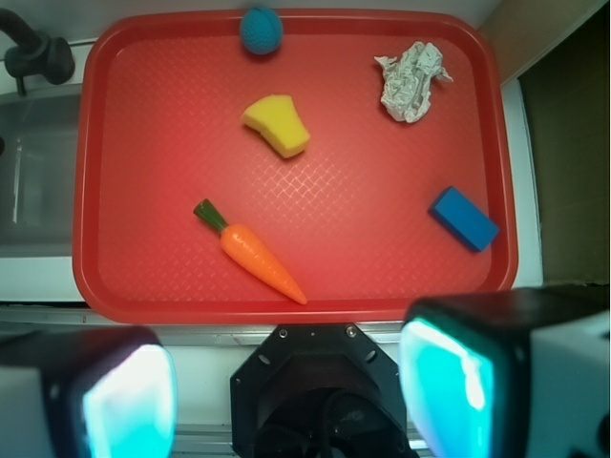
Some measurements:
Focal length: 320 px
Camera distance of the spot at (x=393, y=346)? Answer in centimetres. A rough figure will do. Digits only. 28
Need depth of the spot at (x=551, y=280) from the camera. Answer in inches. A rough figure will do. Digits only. 11
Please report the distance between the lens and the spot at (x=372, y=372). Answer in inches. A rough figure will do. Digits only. 10
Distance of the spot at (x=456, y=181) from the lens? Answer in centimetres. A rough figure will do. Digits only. 29
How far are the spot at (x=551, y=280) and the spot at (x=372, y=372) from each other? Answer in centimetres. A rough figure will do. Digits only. 20
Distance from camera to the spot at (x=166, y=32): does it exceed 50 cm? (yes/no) No
